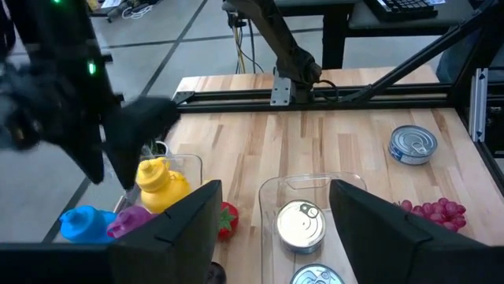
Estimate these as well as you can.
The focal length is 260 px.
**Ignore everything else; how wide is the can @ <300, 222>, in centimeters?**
about 8.1 cm

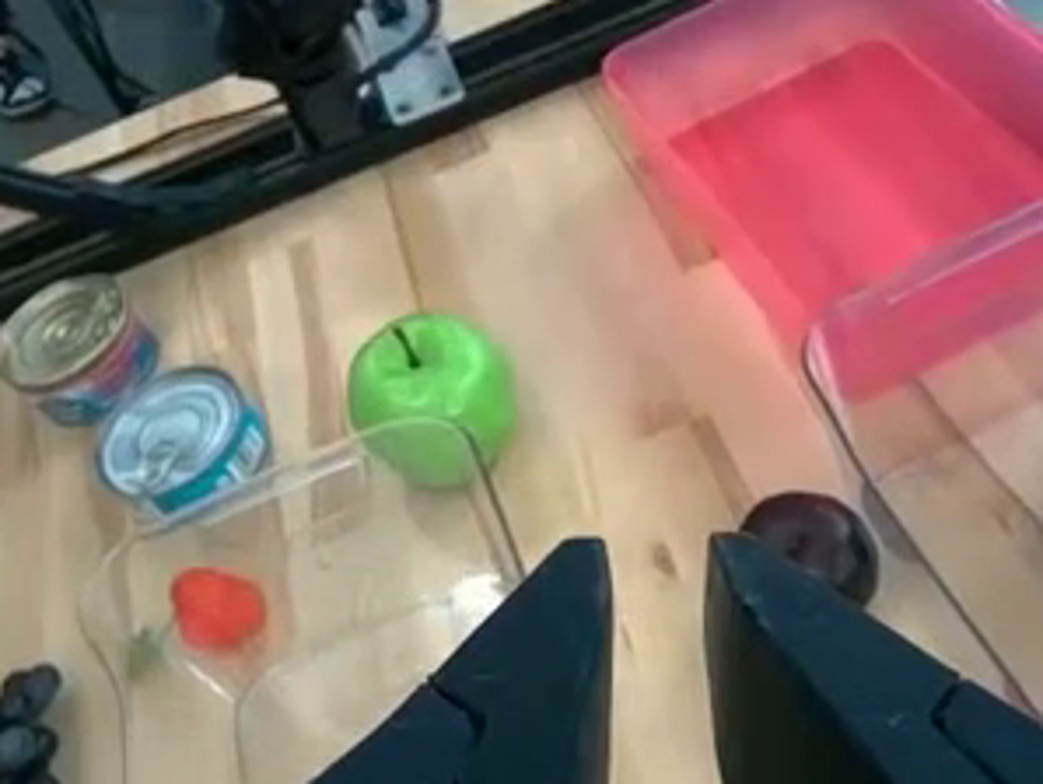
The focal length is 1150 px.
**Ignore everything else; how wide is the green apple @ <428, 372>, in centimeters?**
about 8.1 cm

